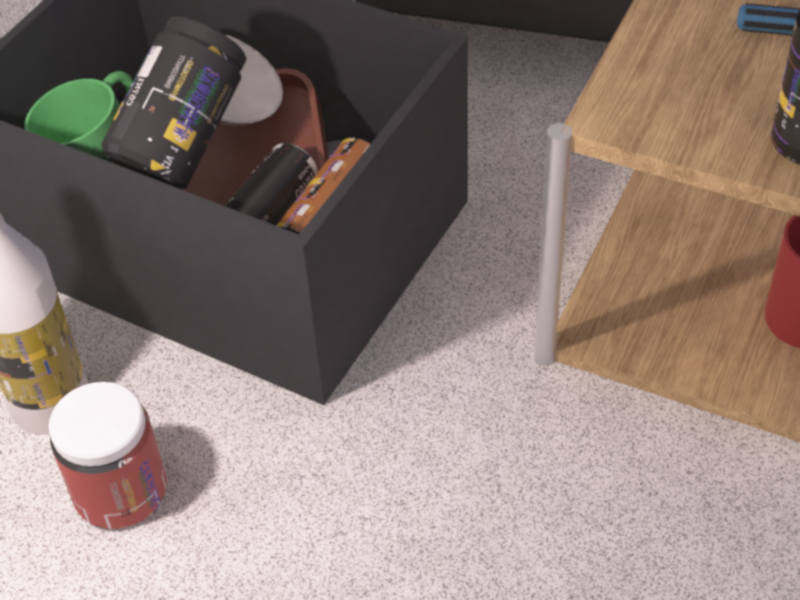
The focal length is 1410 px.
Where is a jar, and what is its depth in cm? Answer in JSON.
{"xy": [175, 102], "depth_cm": 124.7}
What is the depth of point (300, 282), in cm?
119.7
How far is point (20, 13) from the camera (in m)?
1.73
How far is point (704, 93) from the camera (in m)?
1.15
